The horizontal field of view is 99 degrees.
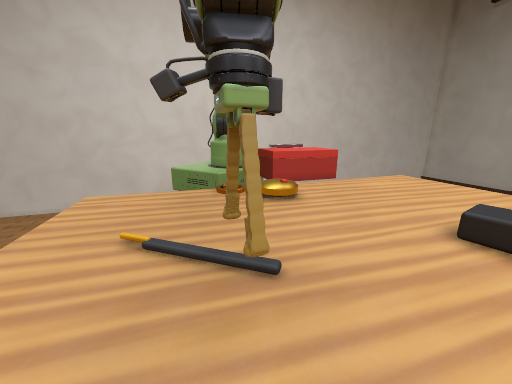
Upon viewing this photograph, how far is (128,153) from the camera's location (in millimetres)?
2806

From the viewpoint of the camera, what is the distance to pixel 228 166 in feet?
0.950

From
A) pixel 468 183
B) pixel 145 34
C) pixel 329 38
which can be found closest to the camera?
pixel 145 34

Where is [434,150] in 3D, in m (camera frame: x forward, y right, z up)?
(4.187, 3.427, 0.797)

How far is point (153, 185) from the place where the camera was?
9.798 ft

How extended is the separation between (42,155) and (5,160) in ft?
1.153

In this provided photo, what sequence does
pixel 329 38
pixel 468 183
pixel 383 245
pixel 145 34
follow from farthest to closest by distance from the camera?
pixel 468 183
pixel 329 38
pixel 145 34
pixel 383 245

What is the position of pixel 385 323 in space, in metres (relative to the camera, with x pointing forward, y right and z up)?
(0.207, 0.123, -0.125)

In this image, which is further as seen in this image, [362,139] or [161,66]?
[362,139]

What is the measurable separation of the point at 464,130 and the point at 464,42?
4.725ft

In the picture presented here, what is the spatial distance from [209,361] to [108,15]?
3.471m

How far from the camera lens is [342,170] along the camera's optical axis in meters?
3.839

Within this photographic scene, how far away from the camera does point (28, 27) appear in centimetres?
226.4

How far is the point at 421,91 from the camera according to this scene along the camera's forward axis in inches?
154.73

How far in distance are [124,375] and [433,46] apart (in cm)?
549.2

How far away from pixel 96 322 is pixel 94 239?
214 mm

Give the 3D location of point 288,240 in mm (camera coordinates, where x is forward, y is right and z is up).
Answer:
(371, 55, -82)

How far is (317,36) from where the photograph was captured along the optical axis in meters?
3.154

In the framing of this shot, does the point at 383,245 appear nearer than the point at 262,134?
Yes

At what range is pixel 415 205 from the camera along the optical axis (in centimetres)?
55.2

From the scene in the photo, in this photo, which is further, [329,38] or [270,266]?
[329,38]

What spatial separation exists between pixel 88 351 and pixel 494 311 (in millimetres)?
382

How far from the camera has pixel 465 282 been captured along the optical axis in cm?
26.4
